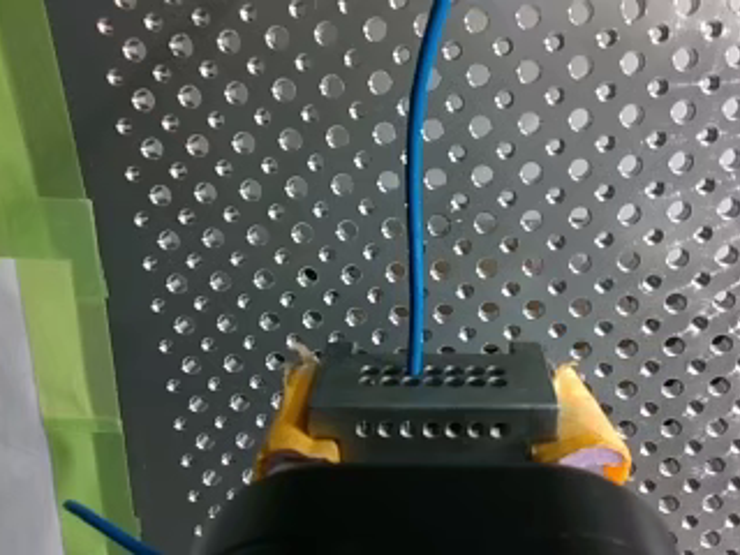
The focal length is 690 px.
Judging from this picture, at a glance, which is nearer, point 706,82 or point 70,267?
point 706,82

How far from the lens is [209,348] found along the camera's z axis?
1.087 ft

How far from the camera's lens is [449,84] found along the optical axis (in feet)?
0.927

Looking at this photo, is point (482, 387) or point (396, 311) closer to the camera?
point (482, 387)

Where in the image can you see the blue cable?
(419, 174)

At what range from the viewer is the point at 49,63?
0.998ft

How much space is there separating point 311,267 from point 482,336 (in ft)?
0.271

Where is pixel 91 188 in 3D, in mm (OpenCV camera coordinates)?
(-121, -39, 317)

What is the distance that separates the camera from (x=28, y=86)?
308 millimetres

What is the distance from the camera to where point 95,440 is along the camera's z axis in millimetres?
352

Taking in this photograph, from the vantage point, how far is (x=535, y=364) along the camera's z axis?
0.121 metres

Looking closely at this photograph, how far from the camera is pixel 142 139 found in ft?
1.008

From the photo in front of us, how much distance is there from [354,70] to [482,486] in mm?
233

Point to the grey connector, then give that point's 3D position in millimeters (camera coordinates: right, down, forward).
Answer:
[433,389], at (11, 19, 117)

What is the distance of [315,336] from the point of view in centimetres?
32.1

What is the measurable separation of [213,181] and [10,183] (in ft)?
0.300

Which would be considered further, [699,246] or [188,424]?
[188,424]

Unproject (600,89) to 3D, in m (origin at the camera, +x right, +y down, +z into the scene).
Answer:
(0.093, -0.076, 0.279)

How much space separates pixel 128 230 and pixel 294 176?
8.0 centimetres

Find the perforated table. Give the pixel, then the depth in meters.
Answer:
(678, 232), 0.285 meters
